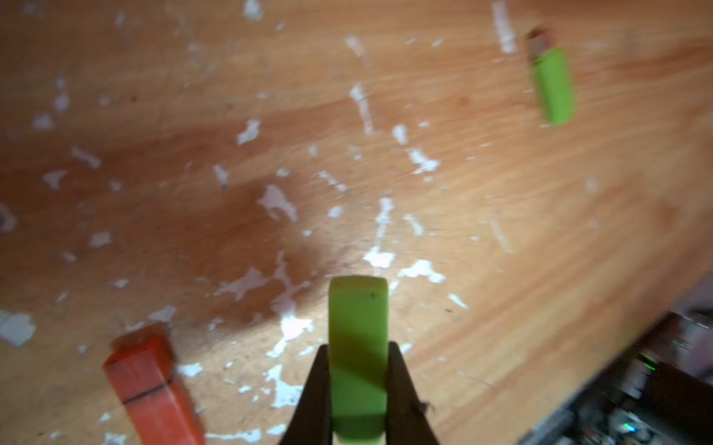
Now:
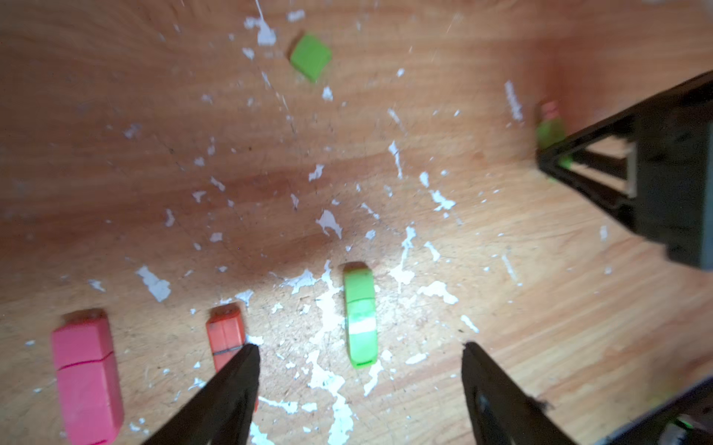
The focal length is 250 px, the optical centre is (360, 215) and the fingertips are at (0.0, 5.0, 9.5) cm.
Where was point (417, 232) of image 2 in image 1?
[395, 203]
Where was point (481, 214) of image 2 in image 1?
[469, 174]
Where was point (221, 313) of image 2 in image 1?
[129, 344]
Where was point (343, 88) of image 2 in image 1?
[276, 0]
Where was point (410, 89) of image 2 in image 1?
[375, 6]
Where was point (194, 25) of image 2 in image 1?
out of view
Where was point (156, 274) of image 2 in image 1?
[4, 308]
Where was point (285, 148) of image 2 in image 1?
[195, 96]
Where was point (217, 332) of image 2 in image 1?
[123, 373]
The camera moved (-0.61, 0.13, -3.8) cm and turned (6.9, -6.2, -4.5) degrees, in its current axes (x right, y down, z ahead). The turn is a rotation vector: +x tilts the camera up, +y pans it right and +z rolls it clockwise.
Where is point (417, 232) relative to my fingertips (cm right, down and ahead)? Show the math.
Same point in image 1: (395, 203)
Lens distortion: small
With the camera's turn undone = (395, 203) rotated by (-6.9, 6.2, 4.5) degrees = (423, 237)
Disparity in x = 423 - 417 = 6 px, too small to triangulate
Depth by eye ≈ 16.9 cm
Right of the camera = (x - centre x) · depth / focal length = (417 - 360) · 16.9 / 250 = 3.9 cm
Down from the camera = (y - centre y) · depth / focal length = (232 - 215) · 16.9 / 250 = 1.1 cm
From the fingertips = (right, down, depth) - fingertips = (3.9, 1.1, 16.9) - (0.0, 5.0, 9.5) = (3.9, -3.9, 7.4) cm
Would the fingertips close on that exact spot? no
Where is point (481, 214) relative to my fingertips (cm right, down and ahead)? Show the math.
Same point in image 1: (469, 174)
Lens distortion: small
With the camera's turn undone = (469, 174) rotated by (-6.9, 6.2, 4.5) degrees = (503, 213)
Disparity in x = 503 - 481 = 22 px
Pixels from centre = 503 - 360 = 143 px
Depth = (focal length · move right - pixels from centre · move ahead) / disparity = (250 · (-0.61) - 143 · (-3.8)) / 22 = (-152.5 - (-543.4)) / 22 = 390.9 / 22 = 17.8 cm
Right of the camera = (x - centre x) · depth / focal length = (481 - 360) · 17.8 / 250 = 8.6 cm
Down from the camera = (y - centre y) · depth / focal length = (214 - 215) · 17.8 / 250 = -0.1 cm
From the fingertips = (right, down, depth) - fingertips = (8.6, -0.1, 17.8) - (0.0, 5.0, 9.5) = (8.6, -5.1, 8.3) cm
Would the fingertips close on that exact spot? no
